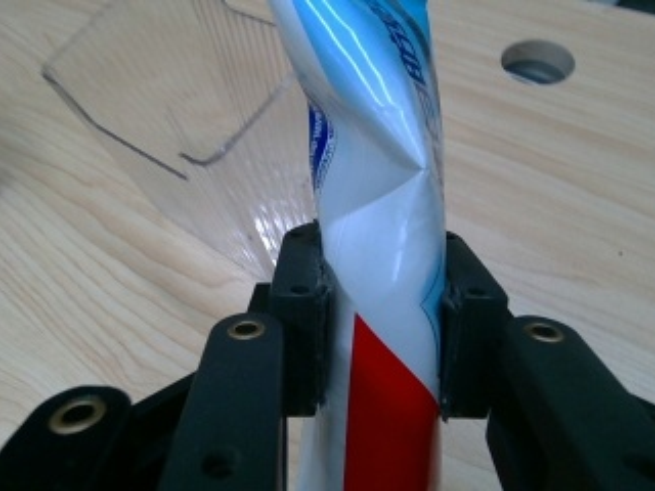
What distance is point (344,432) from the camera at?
0.079 m, roughly.
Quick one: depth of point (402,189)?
I'd estimate 0.075 m.
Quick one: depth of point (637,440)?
Estimated at 0.050 m.
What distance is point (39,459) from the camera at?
About 0.052 m.
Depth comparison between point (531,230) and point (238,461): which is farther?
Point (531,230) is the more distant one.
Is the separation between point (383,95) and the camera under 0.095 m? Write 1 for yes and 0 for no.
1
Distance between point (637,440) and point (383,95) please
Close to 0.059 m.
